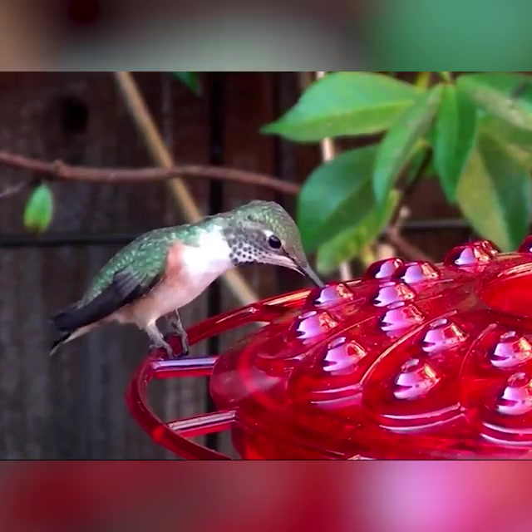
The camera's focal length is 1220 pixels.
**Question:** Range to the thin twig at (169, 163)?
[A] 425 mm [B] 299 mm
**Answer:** A

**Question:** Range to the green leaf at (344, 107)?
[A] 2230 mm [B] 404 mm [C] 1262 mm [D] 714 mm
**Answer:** B

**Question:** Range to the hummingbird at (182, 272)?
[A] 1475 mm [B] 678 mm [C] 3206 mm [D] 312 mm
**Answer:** D

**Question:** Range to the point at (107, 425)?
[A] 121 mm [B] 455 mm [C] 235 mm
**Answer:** B

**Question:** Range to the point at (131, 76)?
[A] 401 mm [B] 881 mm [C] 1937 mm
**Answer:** A

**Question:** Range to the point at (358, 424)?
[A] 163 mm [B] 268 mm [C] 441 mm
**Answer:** B

